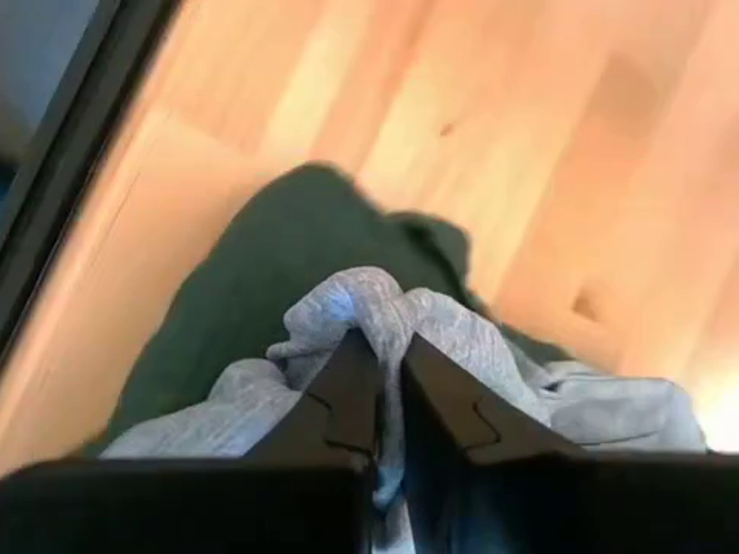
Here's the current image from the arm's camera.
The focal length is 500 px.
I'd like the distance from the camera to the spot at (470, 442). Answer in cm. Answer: Approximately 6.2 centimeters
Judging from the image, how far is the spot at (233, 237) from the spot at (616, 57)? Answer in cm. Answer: Approximately 22.9 centimeters
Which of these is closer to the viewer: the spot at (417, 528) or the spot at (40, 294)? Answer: The spot at (417, 528)
